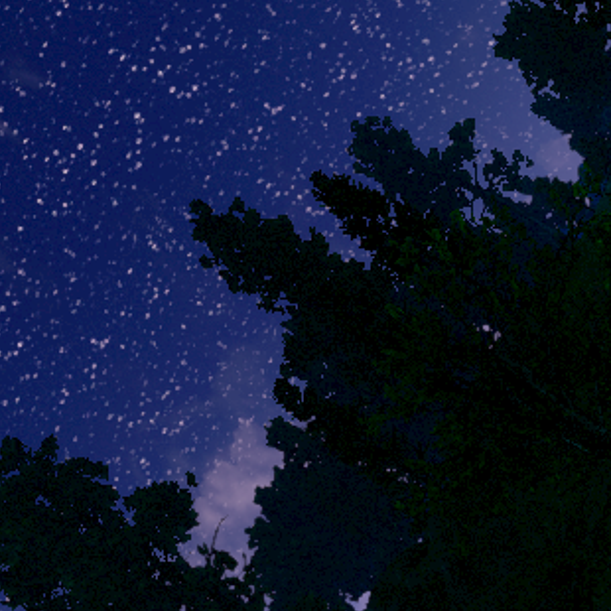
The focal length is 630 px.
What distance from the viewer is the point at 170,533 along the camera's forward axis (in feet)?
233

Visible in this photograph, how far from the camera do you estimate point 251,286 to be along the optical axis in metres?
69.3

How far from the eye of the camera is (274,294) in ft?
223

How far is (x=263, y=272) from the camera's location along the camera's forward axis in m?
70.8

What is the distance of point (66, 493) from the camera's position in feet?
263

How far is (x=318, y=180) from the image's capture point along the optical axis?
4386cm
